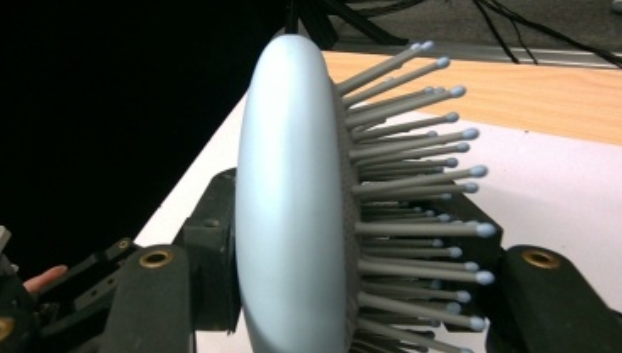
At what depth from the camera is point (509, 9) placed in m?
1.30

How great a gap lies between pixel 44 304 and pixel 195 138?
1228mm

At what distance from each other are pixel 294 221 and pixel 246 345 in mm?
346

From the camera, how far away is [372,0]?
1.69 metres

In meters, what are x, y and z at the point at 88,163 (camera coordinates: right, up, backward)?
(-0.653, 0.037, -1.046)

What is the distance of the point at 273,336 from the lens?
0.198ft

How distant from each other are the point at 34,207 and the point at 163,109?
1.580 ft

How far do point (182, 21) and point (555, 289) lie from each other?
137.2 centimetres

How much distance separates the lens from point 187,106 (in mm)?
1302

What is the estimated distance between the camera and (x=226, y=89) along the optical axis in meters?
1.45

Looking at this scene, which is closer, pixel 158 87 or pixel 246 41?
pixel 158 87

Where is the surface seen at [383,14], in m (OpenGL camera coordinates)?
(0.316, 0.705, -1.609)

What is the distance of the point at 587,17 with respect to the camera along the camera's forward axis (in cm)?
114.9

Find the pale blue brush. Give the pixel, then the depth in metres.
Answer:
[294, 224], 0.058 metres

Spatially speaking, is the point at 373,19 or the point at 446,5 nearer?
the point at 446,5

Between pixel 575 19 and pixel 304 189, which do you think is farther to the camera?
pixel 575 19

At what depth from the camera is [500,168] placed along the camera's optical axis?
0.34m

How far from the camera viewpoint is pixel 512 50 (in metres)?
1.21
